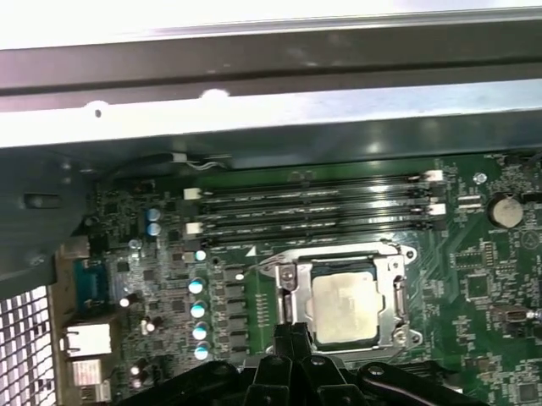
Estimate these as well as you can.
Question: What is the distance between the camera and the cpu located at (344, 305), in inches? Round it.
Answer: 8 inches.

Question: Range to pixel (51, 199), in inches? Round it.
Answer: 5 inches.

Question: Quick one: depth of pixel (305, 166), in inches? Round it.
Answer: 8 inches.

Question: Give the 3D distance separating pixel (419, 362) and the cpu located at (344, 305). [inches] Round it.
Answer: 3 inches.

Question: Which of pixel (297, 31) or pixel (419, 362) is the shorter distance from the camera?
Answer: Pixel (297, 31).

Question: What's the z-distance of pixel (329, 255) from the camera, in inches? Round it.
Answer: 9 inches.

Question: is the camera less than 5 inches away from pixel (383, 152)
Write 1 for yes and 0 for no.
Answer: 0

